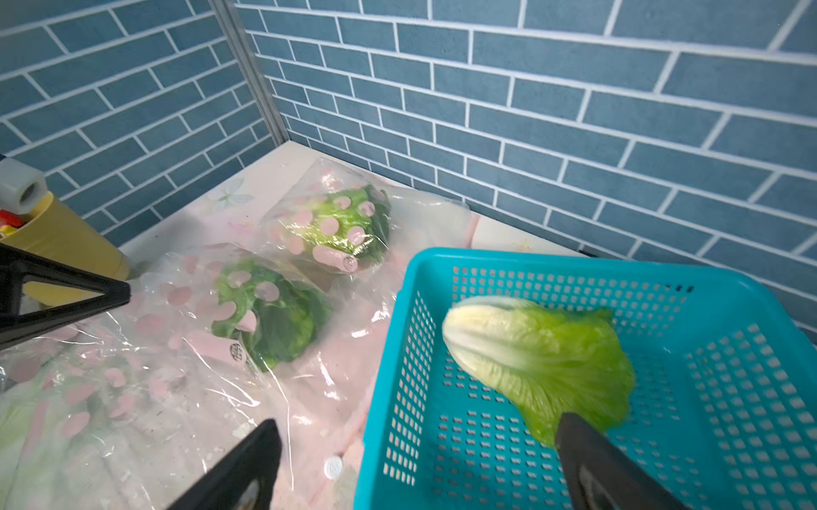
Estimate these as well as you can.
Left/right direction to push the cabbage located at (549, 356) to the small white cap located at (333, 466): left.
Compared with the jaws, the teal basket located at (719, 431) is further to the right in the image.
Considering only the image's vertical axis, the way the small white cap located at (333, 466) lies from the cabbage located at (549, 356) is down.
